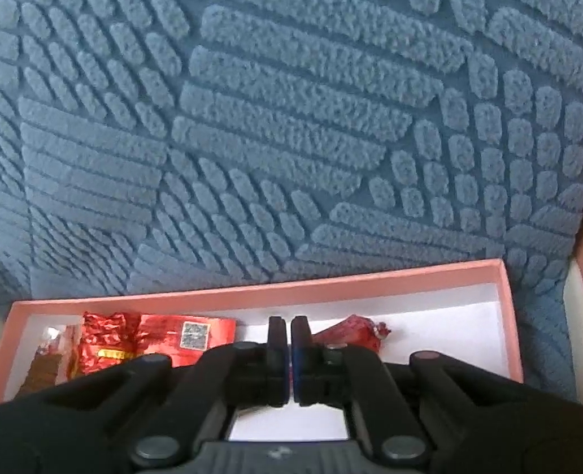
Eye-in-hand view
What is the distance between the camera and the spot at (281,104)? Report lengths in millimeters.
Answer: 126
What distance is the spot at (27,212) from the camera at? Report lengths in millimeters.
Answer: 199
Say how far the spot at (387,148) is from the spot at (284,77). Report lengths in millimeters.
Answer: 40
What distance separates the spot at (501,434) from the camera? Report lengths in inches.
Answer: 2.2
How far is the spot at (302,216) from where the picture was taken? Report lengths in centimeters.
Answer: 16.5
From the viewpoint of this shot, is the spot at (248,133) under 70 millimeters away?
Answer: No
